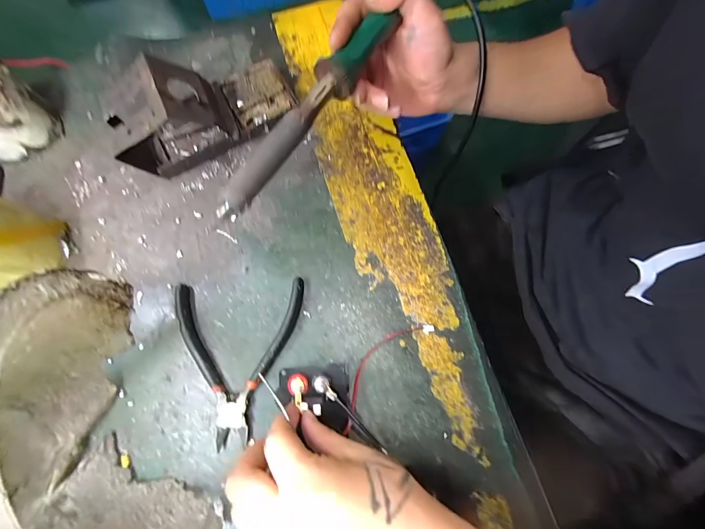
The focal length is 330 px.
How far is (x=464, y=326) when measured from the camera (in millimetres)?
302

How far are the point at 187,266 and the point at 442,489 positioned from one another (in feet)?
0.970

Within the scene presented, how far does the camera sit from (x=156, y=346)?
30.2 centimetres

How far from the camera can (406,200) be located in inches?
13.31

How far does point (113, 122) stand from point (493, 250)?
0.423 metres

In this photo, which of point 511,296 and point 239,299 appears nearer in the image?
point 239,299

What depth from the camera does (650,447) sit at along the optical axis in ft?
1.011

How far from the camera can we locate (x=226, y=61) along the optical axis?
15.23 inches

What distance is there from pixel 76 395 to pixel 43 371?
1.46 inches

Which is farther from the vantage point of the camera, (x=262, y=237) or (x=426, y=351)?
(x=262, y=237)

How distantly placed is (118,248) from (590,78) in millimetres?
492

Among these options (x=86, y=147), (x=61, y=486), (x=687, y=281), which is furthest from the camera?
(x=86, y=147)

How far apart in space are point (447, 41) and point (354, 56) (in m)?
0.077

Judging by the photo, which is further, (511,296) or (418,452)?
(511,296)

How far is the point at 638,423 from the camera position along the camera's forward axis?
313 mm

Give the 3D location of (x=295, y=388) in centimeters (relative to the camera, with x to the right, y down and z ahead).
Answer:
(-4.4, 9.7, 26.1)

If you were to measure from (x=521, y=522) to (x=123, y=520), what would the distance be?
0.297 m

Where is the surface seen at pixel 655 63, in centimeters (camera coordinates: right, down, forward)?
(21.5, -14.2, 23.7)

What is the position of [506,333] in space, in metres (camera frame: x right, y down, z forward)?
(0.173, 0.078, 0.377)

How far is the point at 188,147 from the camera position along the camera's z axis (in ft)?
1.174

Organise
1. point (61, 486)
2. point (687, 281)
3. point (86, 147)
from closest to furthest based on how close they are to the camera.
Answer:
1. point (687, 281)
2. point (61, 486)
3. point (86, 147)

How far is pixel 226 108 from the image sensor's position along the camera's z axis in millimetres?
344

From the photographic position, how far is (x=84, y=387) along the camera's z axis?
10.70 inches
